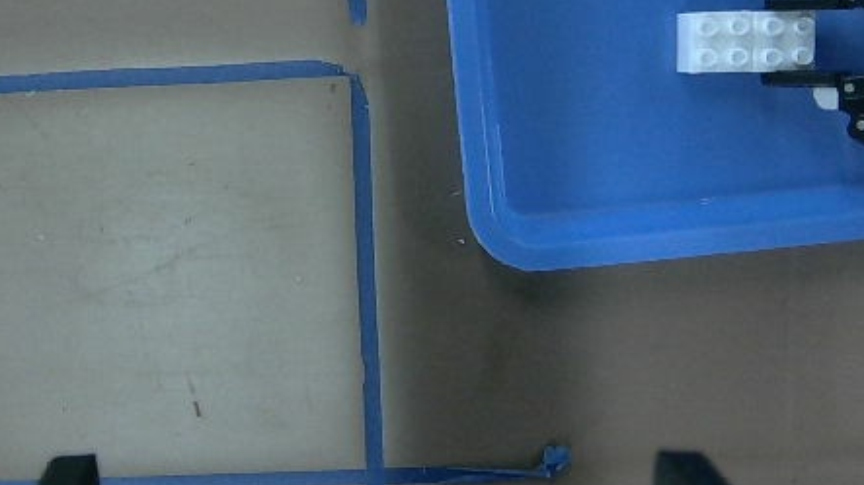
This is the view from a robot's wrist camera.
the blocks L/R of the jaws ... right
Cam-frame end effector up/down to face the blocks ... up
